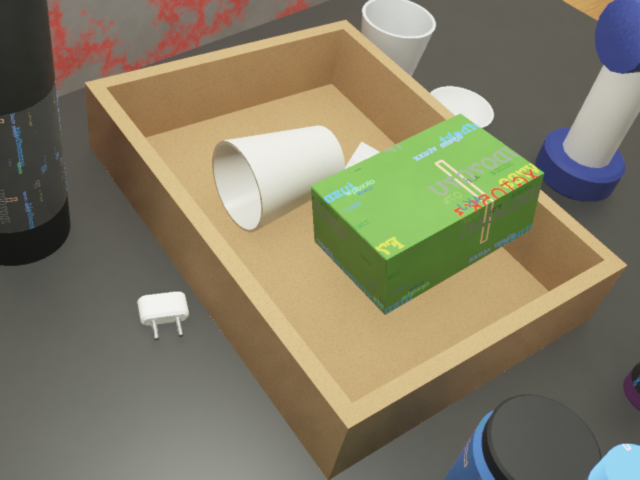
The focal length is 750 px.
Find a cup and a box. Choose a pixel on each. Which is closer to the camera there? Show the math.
Cup: at (274, 173), depth ≈ 63.8 cm
Box: at (424, 210), depth ≈ 57.8 cm
Compare the depths: 57.8 < 63.8
Answer: box
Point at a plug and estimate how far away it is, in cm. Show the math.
Pixel: (163, 311)
Opposite edges: (140, 319), (188, 312)
Apparent span = sqrt((188 - 140)^2 + (319 - 312)^2) = 49 px
Actual span ≈ 3.8 cm
Depth = focal length * actual span / apparent span = 750 * 3.8 / 49 = 58.2 cm
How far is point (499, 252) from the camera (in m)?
0.723
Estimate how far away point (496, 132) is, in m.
0.861
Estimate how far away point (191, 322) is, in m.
0.612
